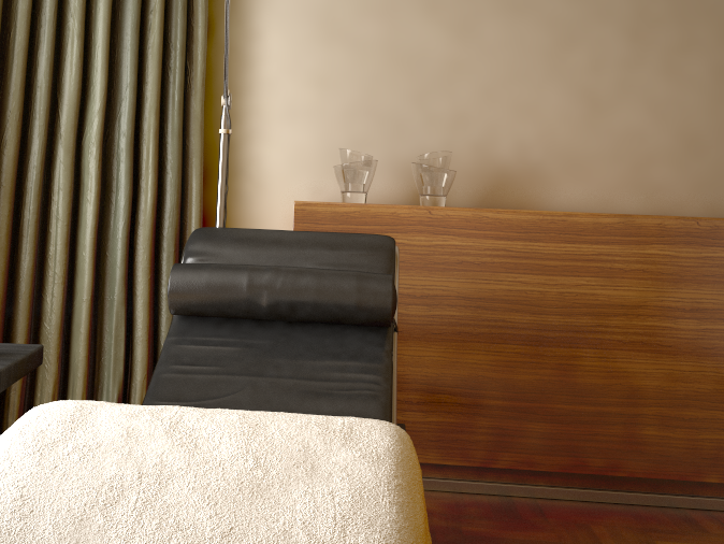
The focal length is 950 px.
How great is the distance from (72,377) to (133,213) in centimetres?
58

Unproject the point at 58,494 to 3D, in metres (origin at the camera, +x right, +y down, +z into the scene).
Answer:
(-0.39, 0.28, 1.24)

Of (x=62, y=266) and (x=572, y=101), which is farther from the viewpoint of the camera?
(x=572, y=101)

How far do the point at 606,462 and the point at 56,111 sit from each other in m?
2.07

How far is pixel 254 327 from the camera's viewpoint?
2.41 metres

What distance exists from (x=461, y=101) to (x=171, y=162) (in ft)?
3.60

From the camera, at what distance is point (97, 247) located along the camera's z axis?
10.3 feet

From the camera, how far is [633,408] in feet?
10.2

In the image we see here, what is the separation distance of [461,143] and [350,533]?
2.48 meters

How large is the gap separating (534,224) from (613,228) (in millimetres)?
247

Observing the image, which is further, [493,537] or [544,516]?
[544,516]

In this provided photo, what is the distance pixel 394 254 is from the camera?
2.54 meters

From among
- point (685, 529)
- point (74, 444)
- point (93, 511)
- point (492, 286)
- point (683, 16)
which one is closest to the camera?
point (93, 511)

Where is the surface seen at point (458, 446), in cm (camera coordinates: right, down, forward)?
(30, 54, 312)

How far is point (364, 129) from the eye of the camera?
3522 millimetres

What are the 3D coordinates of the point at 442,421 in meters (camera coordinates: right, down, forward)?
(0.25, 0.47, 3.11)

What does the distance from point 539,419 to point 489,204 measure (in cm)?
82

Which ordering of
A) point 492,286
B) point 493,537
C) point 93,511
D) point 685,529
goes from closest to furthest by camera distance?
point 93,511 < point 493,537 < point 685,529 < point 492,286

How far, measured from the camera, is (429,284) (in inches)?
122

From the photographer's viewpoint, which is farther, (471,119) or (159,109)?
(471,119)

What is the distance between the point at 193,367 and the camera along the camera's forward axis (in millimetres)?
2270

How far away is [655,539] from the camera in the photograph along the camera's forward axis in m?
2.78

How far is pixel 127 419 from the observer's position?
4.66 feet
